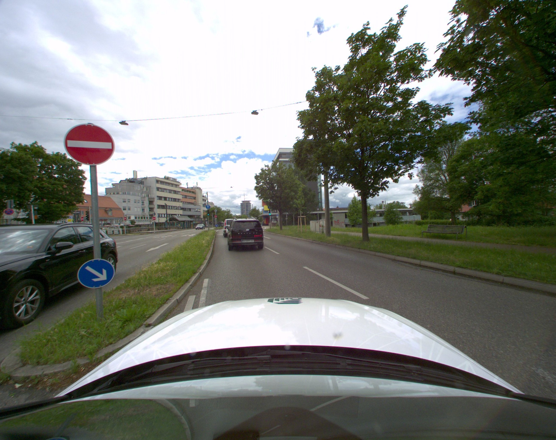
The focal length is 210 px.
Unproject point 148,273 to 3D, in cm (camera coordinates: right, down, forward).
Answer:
(-330, 133, 516)

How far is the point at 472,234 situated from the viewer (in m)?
11.7

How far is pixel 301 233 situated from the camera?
18770 mm

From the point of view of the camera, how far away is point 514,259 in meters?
5.53

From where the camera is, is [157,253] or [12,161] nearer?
[157,253]

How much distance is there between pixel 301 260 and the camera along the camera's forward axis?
7.85 m

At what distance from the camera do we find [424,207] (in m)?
41.6

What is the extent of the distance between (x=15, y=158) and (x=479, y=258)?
35207mm

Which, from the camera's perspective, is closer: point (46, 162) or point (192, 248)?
point (192, 248)

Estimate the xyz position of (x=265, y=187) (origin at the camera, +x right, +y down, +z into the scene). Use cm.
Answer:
(-193, -366, 2470)

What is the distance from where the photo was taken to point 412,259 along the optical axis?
7.02 metres

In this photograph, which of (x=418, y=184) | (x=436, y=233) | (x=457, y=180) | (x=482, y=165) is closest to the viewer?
(x=482, y=165)

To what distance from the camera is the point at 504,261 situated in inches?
218

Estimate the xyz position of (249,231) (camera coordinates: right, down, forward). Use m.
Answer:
(-1.61, 0.62, 10.35)

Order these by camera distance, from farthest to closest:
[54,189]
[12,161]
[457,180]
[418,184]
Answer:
[418,184], [457,180], [54,189], [12,161]

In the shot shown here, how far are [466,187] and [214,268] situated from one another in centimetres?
3345

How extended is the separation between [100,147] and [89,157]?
21 centimetres

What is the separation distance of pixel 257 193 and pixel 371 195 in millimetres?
16620

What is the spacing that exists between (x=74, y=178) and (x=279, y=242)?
2944 cm

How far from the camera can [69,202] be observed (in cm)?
2815

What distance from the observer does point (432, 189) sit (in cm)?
3997

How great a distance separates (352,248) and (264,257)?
4409mm

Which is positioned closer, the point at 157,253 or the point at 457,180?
the point at 157,253
